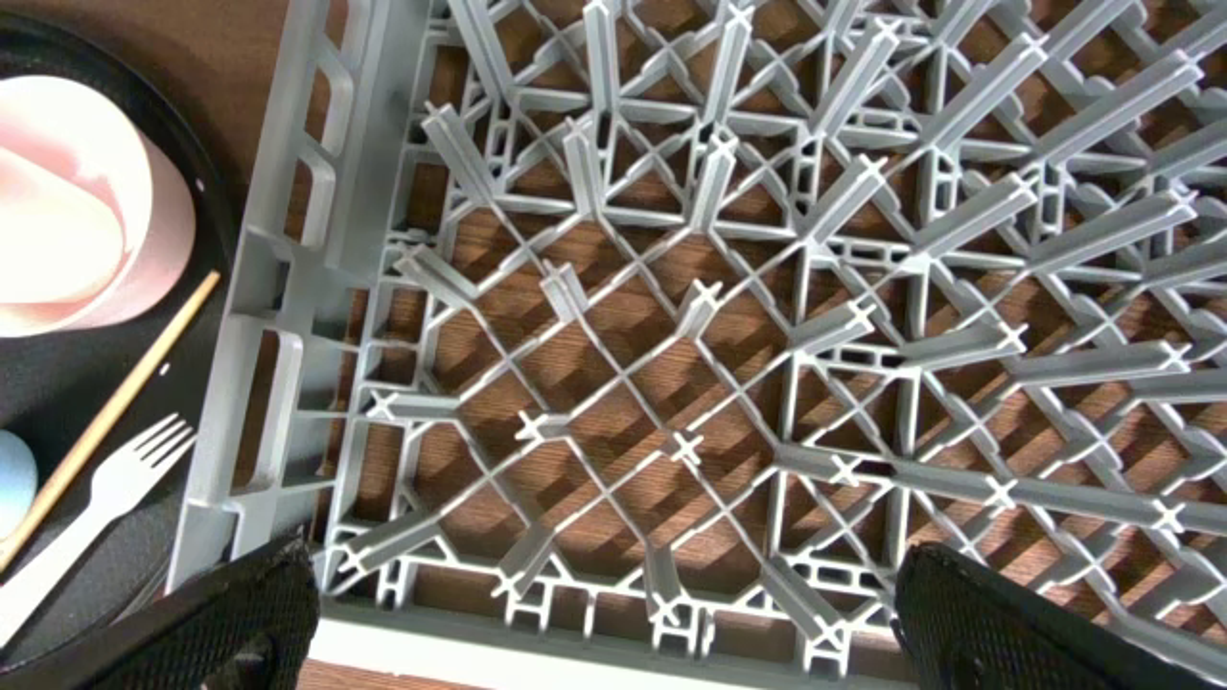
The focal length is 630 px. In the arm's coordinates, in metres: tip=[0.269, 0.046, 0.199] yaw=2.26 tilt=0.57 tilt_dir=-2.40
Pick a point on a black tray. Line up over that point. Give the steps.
Black tray: at (66, 370)
Going straight down, the gripper lands at: (623, 477)
Error right in the image: about -0.290 m
Error up in the image: about 0.049 m
Image right, in the arm's axes = (cos(yaw), sin(yaw)) = (cos(2.26), sin(2.26)) = (-0.636, 0.772)
Image up, in the arm's axes = (-sin(yaw), cos(yaw)) = (-0.772, -0.636)
Move = error right * image right + error up * image up = -0.290 * (-0.636, 0.772) + 0.049 * (-0.772, -0.636) = (0.147, -0.255) m
Target = tip + move = (0.269, 0.046) + (0.147, -0.255) = (0.416, -0.209) m
Distance to move = sqrt(0.147^2 + (-0.255)^2) = 0.294 m
Already lined up (within 0.02 m)? 0.294 >= 0.02, so no
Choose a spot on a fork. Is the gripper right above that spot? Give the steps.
Fork: at (129, 472)
Going straight down, the gripper lands at: (623, 477)
Error right in the image: about -0.241 m
Error up in the image: about -0.001 m
Image right, in the arm's axes = (cos(yaw), sin(yaw)) = (cos(2.26), sin(2.26)) = (-0.636, 0.772)
Image up, in the arm's axes = (-sin(yaw), cos(yaw)) = (-0.772, -0.636)
Move = error right * image right + error up * image up = -0.241 * (-0.636, 0.772) + (-0.001) * (-0.772, -0.636) = (0.154, -0.185) m
Target = tip + move = (0.269, 0.046) + (0.154, -0.185) = (0.423, -0.139) m
Distance to move = sqrt(0.154^2 + (-0.185)^2) = 0.241 m
Lined up (within 0.02 m)? 0.241 >= 0.02, so no
